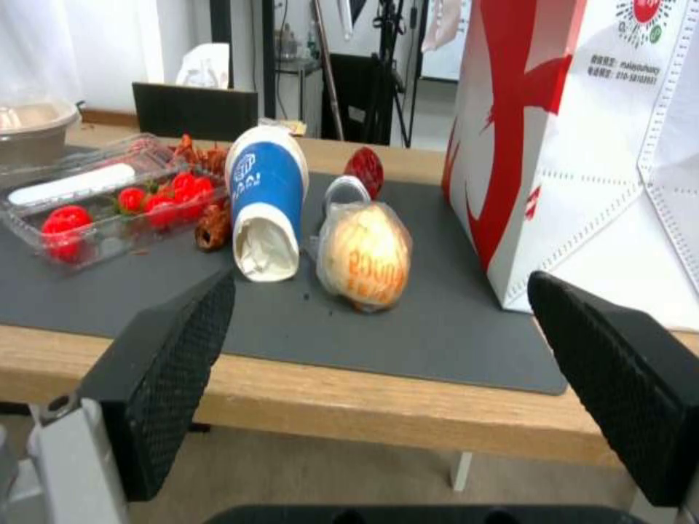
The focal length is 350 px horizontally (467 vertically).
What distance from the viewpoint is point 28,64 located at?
2.633ft

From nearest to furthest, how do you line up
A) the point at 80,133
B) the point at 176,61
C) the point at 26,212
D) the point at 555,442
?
the point at 555,442
the point at 26,212
the point at 80,133
the point at 176,61

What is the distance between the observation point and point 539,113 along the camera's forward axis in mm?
271

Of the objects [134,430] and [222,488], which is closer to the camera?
[134,430]

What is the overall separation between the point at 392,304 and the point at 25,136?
1.510ft

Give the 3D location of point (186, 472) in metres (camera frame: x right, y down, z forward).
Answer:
(-0.486, 0.460, 1.045)

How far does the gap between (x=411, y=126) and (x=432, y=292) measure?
252.5 cm

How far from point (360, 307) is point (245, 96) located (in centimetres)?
56.1

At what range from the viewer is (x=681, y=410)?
6.8cm

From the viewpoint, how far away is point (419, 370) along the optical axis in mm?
254

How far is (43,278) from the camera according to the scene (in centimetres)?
31.3

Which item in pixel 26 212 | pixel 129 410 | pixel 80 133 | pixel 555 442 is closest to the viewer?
pixel 129 410

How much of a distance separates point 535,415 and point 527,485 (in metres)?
1.068

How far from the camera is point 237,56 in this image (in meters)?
1.061

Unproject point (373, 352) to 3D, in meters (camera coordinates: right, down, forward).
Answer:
(0.018, 0.049, 0.266)

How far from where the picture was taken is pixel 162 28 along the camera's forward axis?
2.555ft

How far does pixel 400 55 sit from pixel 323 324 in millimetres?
2580

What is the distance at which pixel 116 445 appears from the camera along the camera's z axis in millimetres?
68

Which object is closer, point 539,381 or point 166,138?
point 539,381

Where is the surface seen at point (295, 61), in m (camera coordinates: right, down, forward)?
(-0.295, -0.834, 1.906)

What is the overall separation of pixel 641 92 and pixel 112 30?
2.947 ft

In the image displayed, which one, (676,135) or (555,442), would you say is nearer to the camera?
(555,442)

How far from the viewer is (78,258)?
32.4 centimetres
